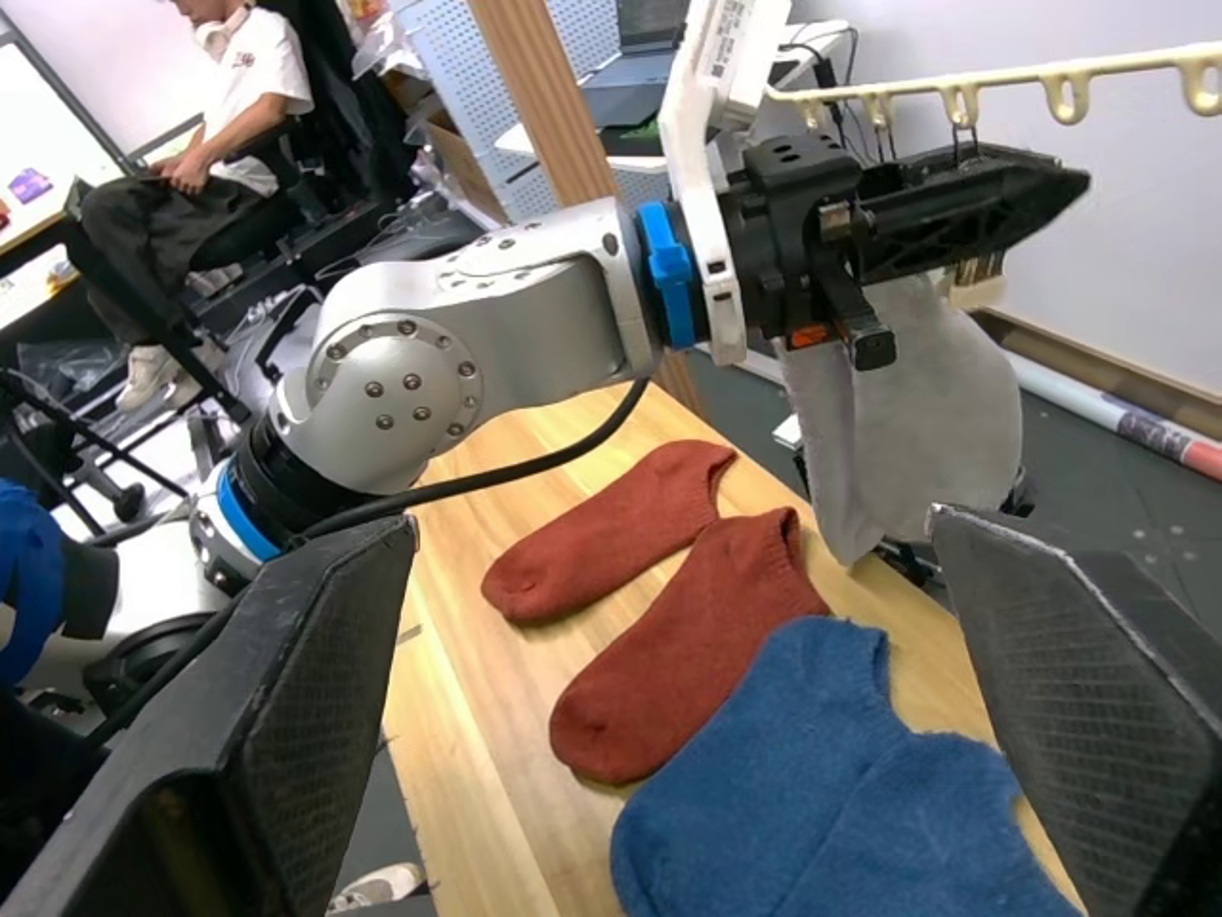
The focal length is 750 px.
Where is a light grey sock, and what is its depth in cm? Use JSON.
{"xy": [898, 430], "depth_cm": 33.3}
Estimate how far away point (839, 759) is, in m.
0.34
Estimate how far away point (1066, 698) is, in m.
0.07
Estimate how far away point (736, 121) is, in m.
0.23
